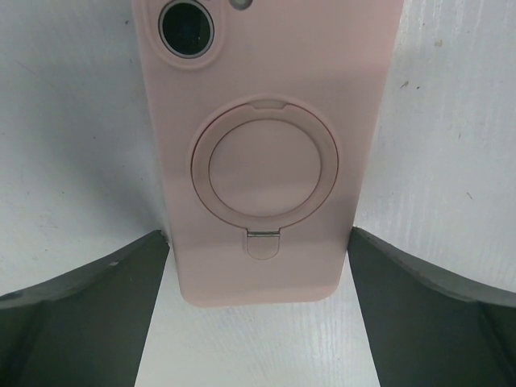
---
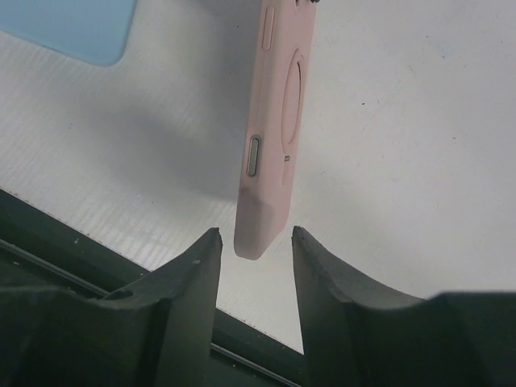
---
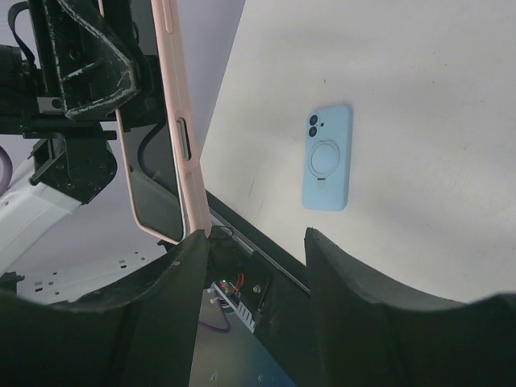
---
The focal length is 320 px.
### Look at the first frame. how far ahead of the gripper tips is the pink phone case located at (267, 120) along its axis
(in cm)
approx. 0.9 cm

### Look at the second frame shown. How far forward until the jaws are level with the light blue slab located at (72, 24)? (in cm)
approx. 11.8 cm

